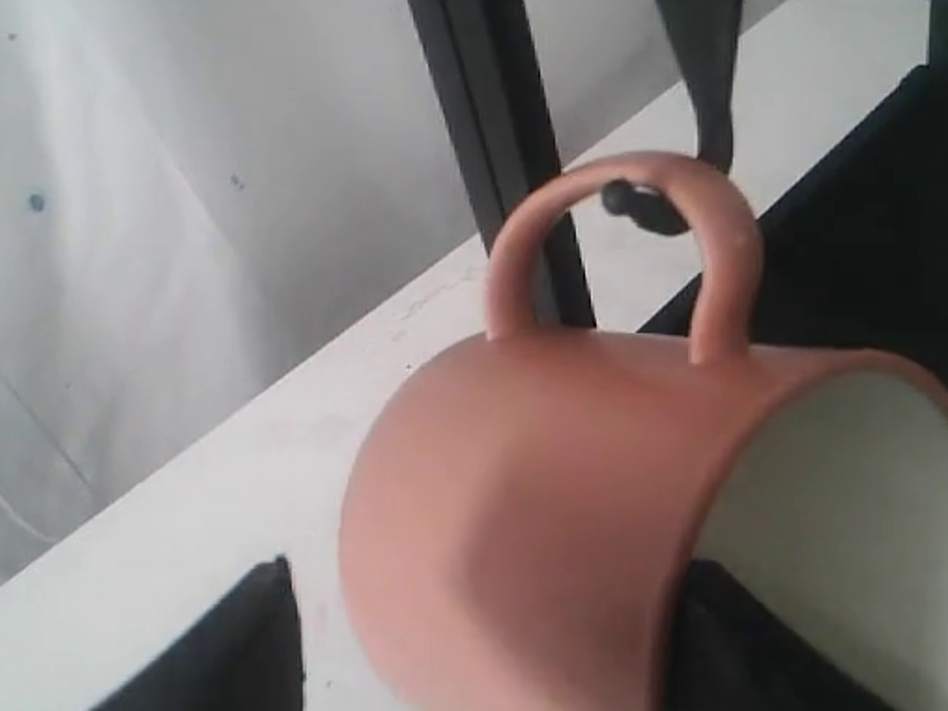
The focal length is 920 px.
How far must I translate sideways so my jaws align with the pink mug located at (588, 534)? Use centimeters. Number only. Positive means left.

-1.3

